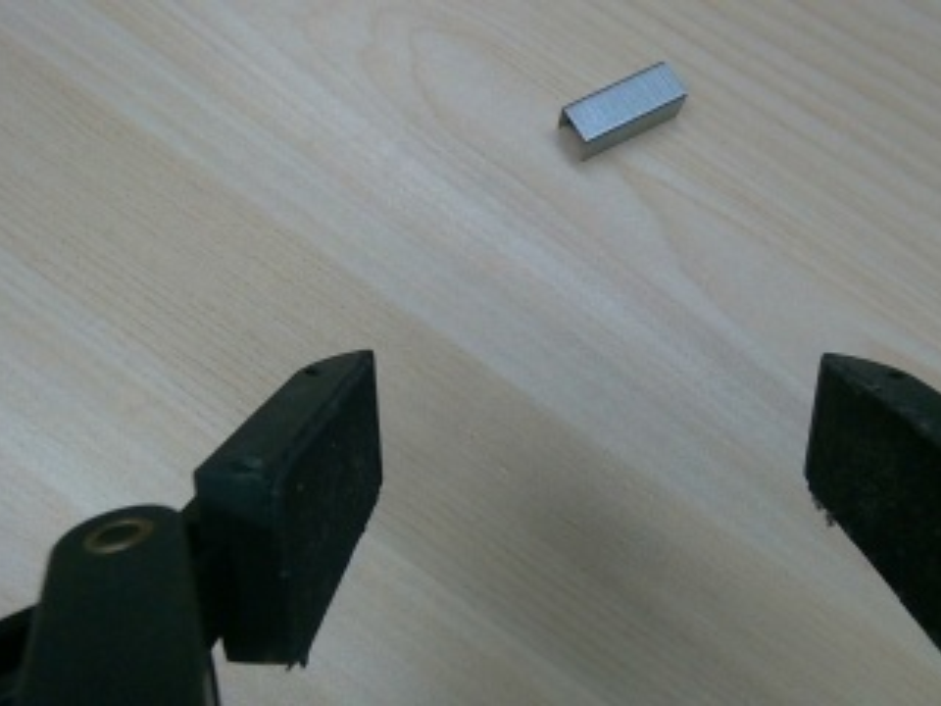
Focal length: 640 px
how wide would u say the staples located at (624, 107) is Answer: Roughly 0.015 m.
